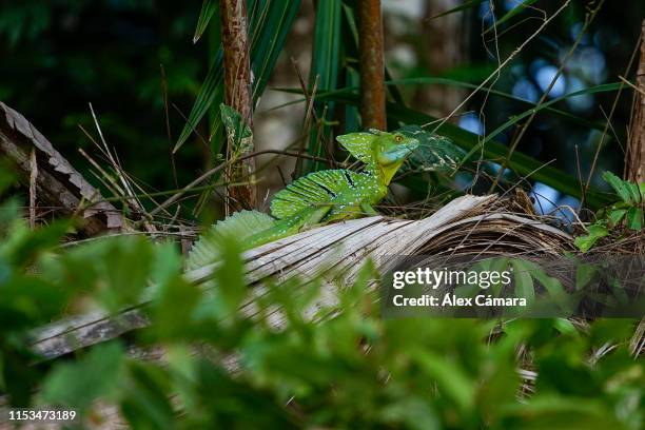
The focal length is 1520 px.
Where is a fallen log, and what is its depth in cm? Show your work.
Pixel: (332, 255)
Opposite edges: (37, 331), (564, 234)
Size in pixels = √((564 - 37)² + (331 - 234)²) = 536 px
True size ≈ 60.0 cm
Distance = focal length · true size / size in pixels = 1520 · 60.0 / 536 = 170.1 cm
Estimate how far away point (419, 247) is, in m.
1.729
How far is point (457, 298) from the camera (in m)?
1.632
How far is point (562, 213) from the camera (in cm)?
191.6
